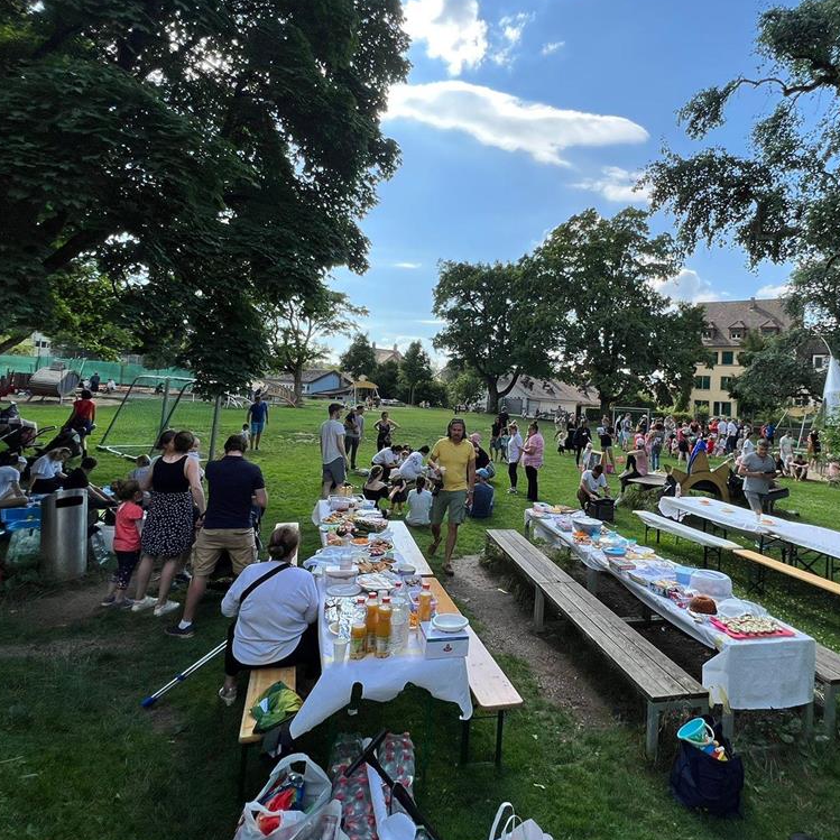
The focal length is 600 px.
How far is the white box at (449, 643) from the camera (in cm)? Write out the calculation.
Edge pixels: (425, 641), (469, 641)
Physical size ≈ 28.1 cm
Size in the image = 469 - 425 = 44 px
Distance from the camera = focal length × physical size / size in the image = 600 × 28.1 / 44 = 383.2 cm
